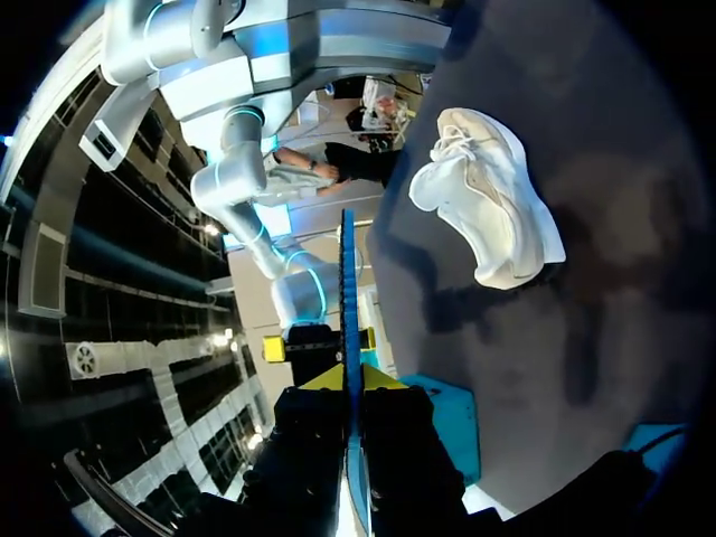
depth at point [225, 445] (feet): 14
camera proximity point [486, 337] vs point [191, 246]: point [486, 337]
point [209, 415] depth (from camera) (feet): 13
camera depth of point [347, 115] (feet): 8
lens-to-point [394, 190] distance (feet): 2
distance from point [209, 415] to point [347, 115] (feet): 21
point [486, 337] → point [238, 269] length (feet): 8
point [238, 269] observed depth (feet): 7
